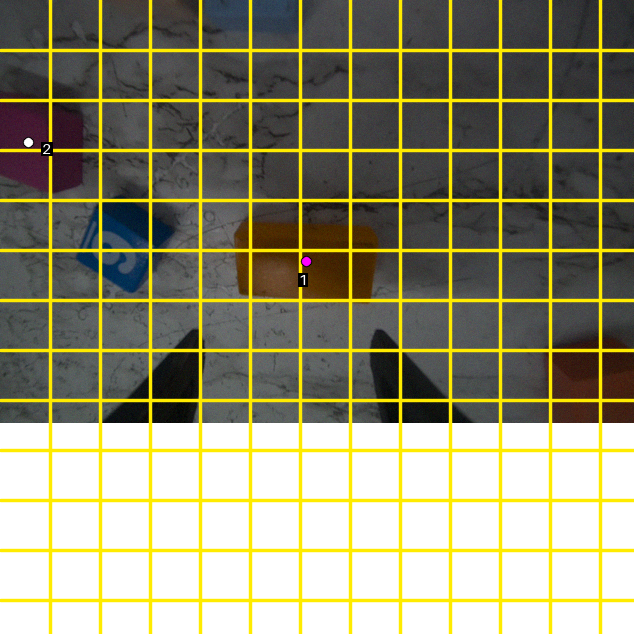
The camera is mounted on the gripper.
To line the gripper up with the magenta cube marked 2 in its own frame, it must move 6.7cm up.
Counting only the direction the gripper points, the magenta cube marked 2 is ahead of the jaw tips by 3.3cm.
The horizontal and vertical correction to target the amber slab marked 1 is 0.8cm to the right and 2.5cm up.
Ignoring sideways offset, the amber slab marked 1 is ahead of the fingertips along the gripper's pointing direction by 1.7cm.
